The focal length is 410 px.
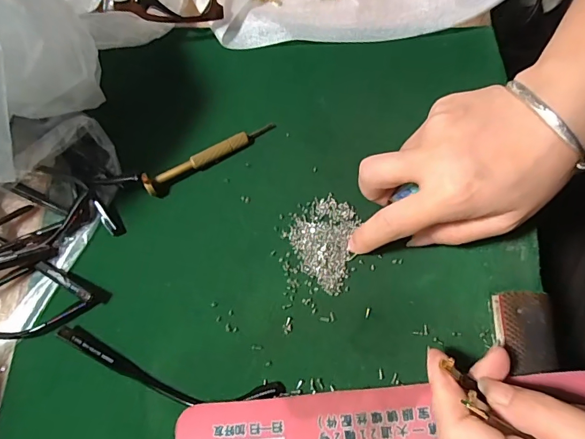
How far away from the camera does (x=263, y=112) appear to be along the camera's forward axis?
0.293 m

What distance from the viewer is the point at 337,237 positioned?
0.856ft

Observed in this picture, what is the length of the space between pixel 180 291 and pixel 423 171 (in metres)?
0.159

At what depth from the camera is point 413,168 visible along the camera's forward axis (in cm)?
21.9

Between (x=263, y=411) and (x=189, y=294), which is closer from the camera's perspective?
(x=263, y=411)

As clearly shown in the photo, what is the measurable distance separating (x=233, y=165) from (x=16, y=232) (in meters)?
0.149

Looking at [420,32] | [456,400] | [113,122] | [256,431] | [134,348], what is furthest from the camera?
[420,32]

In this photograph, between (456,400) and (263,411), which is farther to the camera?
(263,411)

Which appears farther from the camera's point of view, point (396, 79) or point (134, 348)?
point (396, 79)

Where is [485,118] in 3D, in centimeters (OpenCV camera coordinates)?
(9.8, -5.2, 20.9)

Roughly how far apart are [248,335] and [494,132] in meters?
0.174

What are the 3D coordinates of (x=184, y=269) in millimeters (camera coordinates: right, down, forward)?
(-68, 31, 260)

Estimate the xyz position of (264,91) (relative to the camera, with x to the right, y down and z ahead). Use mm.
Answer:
(-21, -93, 298)

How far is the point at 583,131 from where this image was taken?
0.197 meters

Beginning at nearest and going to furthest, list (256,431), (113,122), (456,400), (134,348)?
(456,400), (256,431), (134,348), (113,122)

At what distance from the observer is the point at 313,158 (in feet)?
0.913

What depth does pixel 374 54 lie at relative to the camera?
1.003ft

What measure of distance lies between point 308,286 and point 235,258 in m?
0.050

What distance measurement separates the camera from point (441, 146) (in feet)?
0.695

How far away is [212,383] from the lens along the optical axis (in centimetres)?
23.6

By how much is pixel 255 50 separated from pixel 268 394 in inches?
9.41

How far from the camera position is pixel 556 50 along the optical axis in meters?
0.214

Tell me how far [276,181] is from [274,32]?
0.387ft
